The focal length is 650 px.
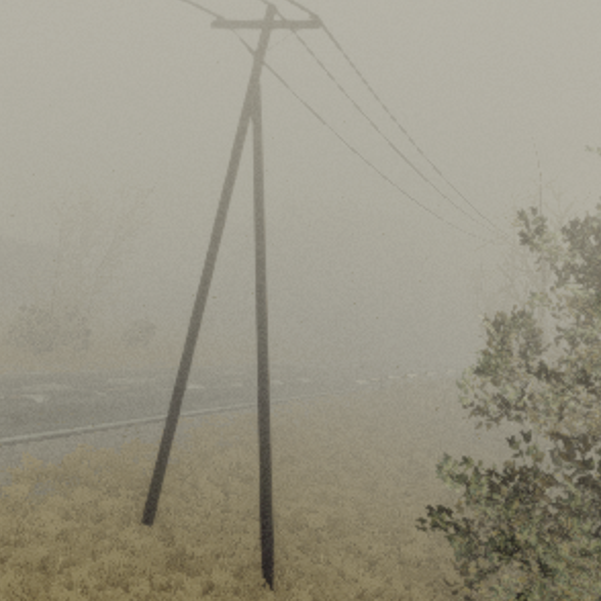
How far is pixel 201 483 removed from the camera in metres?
18.5

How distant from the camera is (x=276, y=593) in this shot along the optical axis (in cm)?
1298

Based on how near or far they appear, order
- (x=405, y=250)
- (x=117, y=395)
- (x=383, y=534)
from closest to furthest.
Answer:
(x=383, y=534)
(x=117, y=395)
(x=405, y=250)

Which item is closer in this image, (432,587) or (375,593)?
(375,593)

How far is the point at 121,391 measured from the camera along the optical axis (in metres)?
28.0

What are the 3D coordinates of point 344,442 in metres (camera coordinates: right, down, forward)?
(1.74, 6.19, 28.15)

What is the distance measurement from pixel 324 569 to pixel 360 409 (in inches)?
814

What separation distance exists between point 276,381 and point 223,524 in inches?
928

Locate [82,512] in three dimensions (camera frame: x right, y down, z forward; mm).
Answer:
(-5453, 5314, 15608)

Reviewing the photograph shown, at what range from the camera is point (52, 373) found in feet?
95.9

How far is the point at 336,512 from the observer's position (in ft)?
59.9

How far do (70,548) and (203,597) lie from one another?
344 centimetres

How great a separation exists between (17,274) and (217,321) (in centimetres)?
2517

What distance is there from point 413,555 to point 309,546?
2684 millimetres

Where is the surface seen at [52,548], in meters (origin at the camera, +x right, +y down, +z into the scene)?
(-5.13, 5.14, 12.80)

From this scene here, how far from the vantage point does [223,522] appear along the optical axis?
626 inches

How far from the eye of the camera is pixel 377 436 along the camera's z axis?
99.5 feet

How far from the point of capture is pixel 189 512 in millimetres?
16656

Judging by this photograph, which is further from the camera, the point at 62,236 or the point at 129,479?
the point at 62,236

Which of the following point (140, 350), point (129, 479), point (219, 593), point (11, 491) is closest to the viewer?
point (219, 593)

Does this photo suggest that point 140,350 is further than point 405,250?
No
